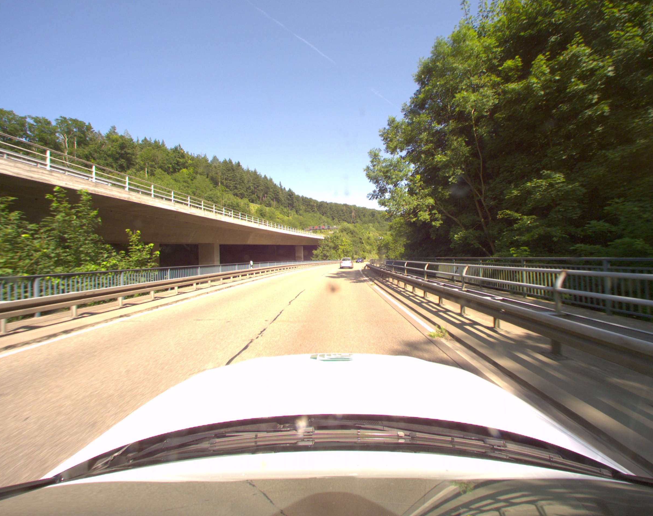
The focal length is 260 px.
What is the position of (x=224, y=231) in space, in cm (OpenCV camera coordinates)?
(-1552, -401, 4003)

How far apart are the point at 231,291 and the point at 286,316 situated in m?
5.97

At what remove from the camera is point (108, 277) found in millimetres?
8890

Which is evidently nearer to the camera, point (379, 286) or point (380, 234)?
point (379, 286)

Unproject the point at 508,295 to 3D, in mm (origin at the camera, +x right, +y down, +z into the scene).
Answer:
(6065, 1228, 8738)

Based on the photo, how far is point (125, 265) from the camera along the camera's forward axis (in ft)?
35.0

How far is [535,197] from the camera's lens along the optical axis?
1125 cm

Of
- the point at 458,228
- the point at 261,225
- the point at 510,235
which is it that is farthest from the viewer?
the point at 261,225

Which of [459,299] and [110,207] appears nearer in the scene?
[459,299]

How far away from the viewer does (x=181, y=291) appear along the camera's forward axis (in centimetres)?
1136

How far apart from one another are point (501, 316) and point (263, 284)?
40.4 feet

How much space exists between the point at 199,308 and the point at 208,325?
251cm

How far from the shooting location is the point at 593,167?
32.8 feet

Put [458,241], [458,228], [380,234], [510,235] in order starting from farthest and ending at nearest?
1. [380,234]
2. [458,228]
3. [458,241]
4. [510,235]

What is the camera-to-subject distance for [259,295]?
10.5m

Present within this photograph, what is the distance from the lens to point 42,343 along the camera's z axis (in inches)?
182

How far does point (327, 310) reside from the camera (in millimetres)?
7506

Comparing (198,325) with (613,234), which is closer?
(198,325)

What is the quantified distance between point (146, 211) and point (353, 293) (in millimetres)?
21044

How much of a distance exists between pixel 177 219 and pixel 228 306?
24.6 m

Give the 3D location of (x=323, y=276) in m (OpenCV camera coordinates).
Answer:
(-0.23, 1.48, 21.65)

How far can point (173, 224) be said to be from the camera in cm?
2865

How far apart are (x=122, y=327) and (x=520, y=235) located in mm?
14180
